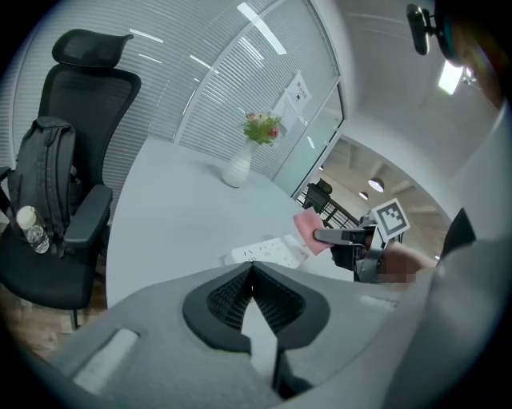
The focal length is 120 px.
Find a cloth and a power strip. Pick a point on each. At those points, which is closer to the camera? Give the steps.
Cloth: at (310, 232), depth ~ 26.3 cm
Power strip: at (268, 252), depth ~ 22.8 cm
Comparison: 22.8 < 26.3
Closer: power strip
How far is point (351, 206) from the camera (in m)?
4.104
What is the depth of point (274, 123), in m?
0.368
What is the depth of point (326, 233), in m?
0.233
